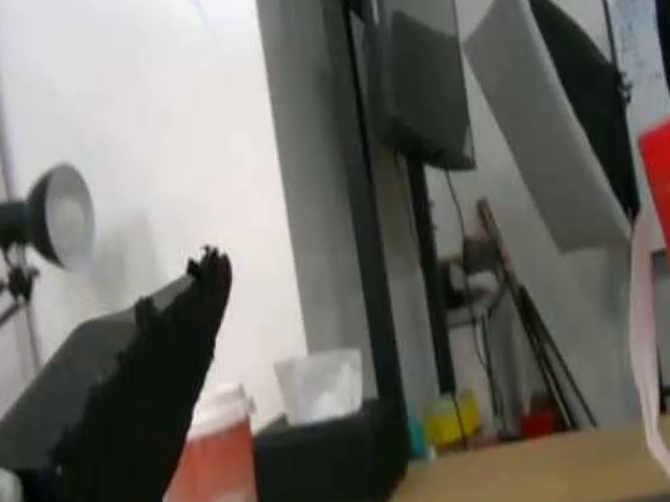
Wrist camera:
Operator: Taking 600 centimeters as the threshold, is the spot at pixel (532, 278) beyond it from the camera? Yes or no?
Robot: No
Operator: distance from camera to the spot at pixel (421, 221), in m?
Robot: Depth: 1.590 meters.
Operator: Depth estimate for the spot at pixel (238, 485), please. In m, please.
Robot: Its depth is about 0.498 meters.
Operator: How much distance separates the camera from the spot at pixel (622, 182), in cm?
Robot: The camera is 182.4 centimeters from the spot at pixel (622, 182).
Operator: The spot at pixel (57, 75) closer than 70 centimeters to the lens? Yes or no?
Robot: No
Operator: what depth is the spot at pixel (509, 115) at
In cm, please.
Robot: Looks like 199.4 centimeters.
